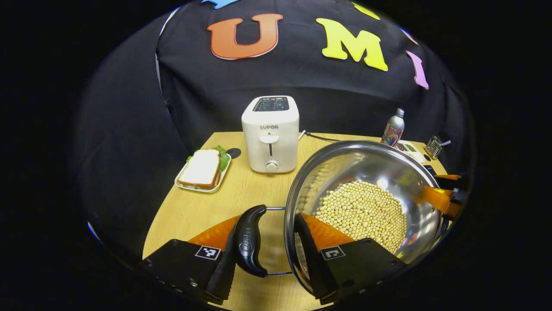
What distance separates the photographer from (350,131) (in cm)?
59.5

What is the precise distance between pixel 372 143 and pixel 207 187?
1.146 ft

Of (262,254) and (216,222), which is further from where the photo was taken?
(216,222)

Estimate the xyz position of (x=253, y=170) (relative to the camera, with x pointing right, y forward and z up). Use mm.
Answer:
(-56, 354, -38)

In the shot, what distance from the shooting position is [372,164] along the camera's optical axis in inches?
8.21

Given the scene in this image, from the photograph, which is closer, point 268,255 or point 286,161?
point 268,255

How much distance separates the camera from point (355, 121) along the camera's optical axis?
55.9cm

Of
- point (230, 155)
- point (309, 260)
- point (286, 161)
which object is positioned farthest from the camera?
point (230, 155)

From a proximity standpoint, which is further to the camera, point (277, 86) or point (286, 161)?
point (277, 86)

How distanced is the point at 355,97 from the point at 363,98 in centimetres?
4.2

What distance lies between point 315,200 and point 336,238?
11.4 cm

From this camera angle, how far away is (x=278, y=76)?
1.507 ft

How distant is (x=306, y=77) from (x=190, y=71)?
49.5 centimetres

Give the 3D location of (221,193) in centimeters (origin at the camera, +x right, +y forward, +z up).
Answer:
(-12.5, 29.5, -9.5)

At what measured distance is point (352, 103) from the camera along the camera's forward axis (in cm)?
50.7

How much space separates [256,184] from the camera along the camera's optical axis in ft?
1.049

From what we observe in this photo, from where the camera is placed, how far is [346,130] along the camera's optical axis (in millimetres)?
593

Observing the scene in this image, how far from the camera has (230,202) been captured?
0.277 metres

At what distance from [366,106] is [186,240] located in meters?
0.828

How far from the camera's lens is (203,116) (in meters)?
0.549

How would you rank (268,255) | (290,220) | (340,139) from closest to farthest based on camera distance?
(290,220)
(268,255)
(340,139)

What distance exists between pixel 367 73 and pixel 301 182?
65.1 centimetres

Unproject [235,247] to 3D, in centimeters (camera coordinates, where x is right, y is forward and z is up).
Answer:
(-2.9, 7.9, -7.5)
